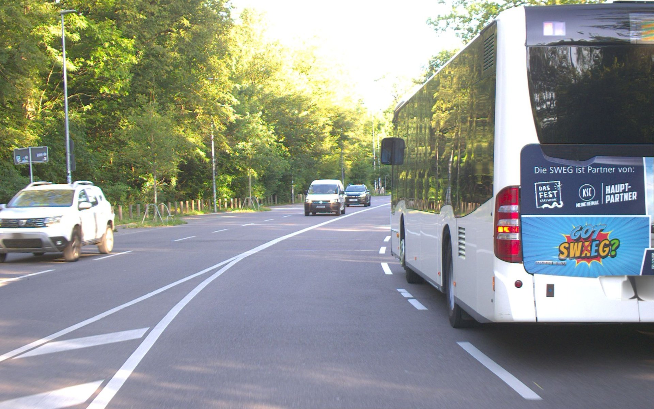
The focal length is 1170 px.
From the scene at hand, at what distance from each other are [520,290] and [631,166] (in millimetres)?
1162

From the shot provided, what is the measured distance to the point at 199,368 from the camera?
9978 millimetres

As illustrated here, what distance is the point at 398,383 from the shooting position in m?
9.05

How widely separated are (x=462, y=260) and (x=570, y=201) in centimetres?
383

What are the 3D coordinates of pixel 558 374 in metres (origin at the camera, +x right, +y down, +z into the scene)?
(1.89, 1.40, 9.46)

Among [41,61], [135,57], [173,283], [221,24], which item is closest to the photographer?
[173,283]

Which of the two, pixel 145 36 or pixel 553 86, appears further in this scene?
pixel 145 36

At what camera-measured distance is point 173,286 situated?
18.0m

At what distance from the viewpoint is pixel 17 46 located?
5142 cm

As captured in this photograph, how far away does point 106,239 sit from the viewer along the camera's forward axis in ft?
84.3

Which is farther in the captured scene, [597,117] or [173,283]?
[173,283]

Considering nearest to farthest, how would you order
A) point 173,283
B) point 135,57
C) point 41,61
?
1. point 173,283
2. point 41,61
3. point 135,57

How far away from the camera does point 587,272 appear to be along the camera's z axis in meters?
8.23

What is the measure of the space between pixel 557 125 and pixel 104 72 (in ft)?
170

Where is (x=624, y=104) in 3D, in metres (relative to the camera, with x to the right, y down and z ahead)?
(2.10, -0.67, 8.19)

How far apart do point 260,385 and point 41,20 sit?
4301 cm

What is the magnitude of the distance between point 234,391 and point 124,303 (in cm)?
699

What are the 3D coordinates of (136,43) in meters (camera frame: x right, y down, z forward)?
(-9.43, -7.78, 58.37)

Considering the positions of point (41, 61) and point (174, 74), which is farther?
point (174, 74)

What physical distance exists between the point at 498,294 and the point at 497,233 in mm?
490

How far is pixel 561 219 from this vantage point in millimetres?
8210

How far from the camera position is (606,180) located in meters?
8.19

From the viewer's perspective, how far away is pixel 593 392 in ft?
28.5
